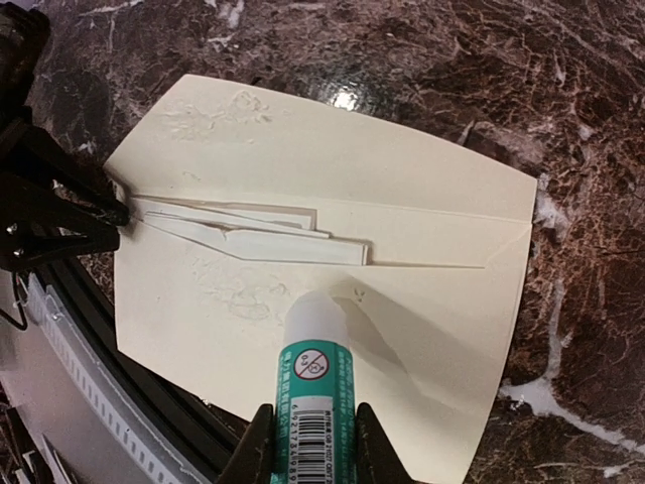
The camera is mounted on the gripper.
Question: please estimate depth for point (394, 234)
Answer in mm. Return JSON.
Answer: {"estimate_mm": 119}

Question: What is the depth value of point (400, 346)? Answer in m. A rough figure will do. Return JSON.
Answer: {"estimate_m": 0.12}

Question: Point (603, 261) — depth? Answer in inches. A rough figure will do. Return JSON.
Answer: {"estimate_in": 3}

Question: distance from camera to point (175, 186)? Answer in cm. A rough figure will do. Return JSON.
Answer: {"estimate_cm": 16}

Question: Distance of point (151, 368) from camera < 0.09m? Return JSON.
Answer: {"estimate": false}

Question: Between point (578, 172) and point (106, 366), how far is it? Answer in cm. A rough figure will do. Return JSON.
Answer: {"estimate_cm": 30}

